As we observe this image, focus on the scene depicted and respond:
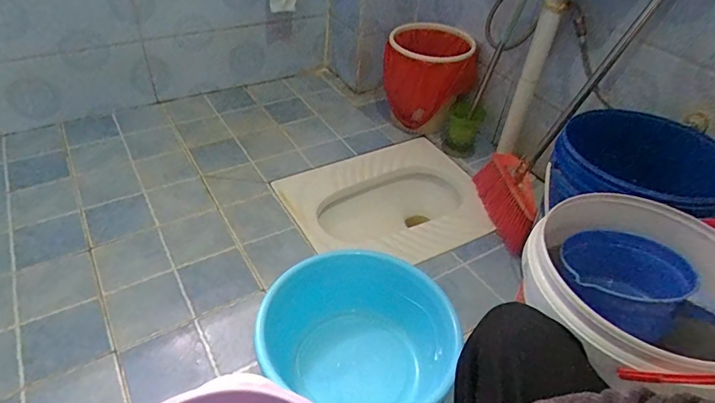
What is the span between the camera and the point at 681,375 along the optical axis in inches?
19.50

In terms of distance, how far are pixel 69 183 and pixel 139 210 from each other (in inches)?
8.95

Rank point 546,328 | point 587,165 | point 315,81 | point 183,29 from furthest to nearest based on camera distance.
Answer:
point 315,81 > point 183,29 > point 587,165 > point 546,328

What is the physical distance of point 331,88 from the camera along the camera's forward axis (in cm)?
158.6

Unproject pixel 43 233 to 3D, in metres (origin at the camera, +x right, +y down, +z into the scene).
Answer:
(-0.727, 0.075, 1.050)

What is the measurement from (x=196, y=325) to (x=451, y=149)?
0.995 metres

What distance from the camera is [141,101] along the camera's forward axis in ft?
4.742

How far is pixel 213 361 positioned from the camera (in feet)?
2.750

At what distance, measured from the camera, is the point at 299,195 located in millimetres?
1170

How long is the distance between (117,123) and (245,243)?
642mm

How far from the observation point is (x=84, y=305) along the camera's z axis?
0.910 meters

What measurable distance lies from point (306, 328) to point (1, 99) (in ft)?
3.583

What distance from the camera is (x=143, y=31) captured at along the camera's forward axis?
4.335ft

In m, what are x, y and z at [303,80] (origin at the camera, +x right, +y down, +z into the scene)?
(-0.186, -0.415, 1.556)

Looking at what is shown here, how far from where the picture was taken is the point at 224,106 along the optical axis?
148.3 centimetres

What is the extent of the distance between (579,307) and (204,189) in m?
0.933

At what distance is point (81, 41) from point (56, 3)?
0.111m

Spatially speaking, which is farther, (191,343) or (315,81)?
(315,81)

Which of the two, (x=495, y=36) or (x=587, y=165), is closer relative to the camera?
(x=587, y=165)

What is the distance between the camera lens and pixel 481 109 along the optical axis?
1445mm

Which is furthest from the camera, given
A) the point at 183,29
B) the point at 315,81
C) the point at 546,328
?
the point at 315,81

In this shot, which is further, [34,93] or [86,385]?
[34,93]

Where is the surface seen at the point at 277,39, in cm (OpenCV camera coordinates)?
(-26.6, -53.5, 150.3)
